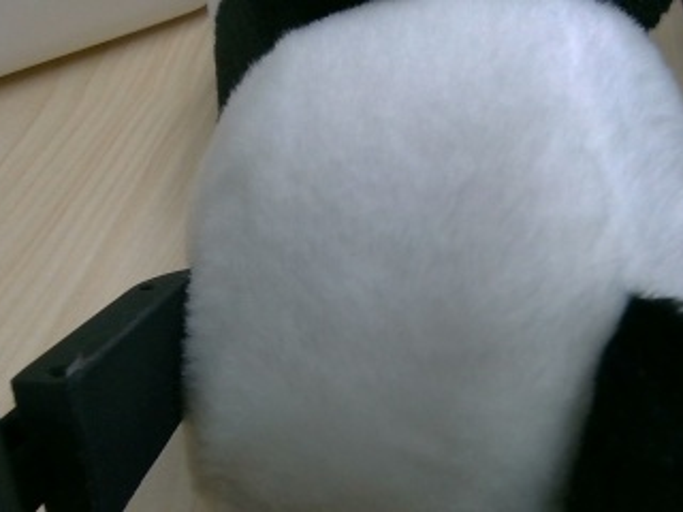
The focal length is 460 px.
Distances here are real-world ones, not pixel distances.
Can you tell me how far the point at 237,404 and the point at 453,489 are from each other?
0.04 metres

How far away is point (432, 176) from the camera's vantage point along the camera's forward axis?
0.07 metres

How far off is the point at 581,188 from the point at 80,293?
0.19m

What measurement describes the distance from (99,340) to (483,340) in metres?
0.06

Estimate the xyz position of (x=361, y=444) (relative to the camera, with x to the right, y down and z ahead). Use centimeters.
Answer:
(0.3, 2.8, 6.9)

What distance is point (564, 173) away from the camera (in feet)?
0.20

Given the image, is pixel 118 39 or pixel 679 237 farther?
pixel 118 39

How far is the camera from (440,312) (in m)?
0.06

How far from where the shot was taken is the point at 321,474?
73 millimetres

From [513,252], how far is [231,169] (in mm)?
46

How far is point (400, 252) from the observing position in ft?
0.21

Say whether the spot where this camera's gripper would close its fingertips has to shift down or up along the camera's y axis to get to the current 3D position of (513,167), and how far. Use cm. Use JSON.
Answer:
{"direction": "up", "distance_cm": 2.0}

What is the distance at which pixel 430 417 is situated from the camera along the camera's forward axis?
6.5 centimetres

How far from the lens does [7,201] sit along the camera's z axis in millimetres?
212

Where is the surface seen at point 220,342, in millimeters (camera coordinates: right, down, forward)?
(-20, 15, 80)

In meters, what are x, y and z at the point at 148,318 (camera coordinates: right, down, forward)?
(-0.032, 0.011, 0.081)

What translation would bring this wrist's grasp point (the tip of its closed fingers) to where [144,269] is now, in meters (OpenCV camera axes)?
(-0.099, -0.002, 0.083)

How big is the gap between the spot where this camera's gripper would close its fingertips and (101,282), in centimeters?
13.9

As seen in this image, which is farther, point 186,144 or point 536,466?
point 186,144

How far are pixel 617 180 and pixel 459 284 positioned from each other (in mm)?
27

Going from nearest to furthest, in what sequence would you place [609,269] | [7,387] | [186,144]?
[609,269] < [7,387] < [186,144]

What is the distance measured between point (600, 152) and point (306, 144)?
0.139 ft

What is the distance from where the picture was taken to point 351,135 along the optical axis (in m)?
0.07

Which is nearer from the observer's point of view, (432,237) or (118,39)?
(432,237)

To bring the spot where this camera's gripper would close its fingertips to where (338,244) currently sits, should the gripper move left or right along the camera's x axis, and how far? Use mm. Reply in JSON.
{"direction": "left", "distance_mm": 21}

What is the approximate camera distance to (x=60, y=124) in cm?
23.5

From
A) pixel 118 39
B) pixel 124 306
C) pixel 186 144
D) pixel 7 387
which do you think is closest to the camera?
pixel 124 306
